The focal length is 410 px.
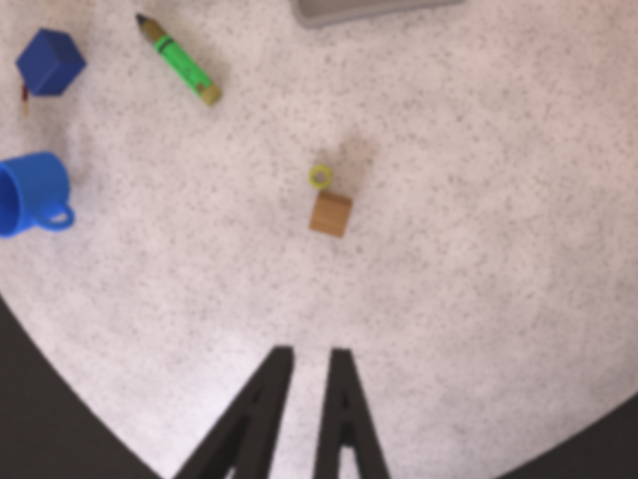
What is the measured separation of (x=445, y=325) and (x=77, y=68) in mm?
456

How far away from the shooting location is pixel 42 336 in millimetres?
459

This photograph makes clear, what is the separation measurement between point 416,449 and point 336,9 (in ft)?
1.62

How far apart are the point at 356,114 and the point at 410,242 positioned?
128 millimetres

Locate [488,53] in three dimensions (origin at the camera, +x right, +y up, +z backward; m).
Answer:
(0.148, 0.165, -0.313)

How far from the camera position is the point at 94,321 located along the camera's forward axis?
0.44 meters

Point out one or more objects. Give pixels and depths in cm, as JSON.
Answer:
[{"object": "nut", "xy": [314, 181], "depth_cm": 35.5}, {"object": "marker", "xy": [179, 59], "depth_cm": 32.3}, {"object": "block", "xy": [329, 214], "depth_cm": 33.6}, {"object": "mug", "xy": [35, 188], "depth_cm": 33.3}]

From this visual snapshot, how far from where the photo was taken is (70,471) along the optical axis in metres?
1.96

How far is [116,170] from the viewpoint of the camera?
378mm

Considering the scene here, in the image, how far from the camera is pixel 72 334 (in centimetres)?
44.9

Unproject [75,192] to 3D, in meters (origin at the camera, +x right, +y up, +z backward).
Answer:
(-0.267, 0.047, -0.390)

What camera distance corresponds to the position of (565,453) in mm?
422

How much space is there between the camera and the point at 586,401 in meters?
0.42

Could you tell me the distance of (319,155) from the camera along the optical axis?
1.169 feet
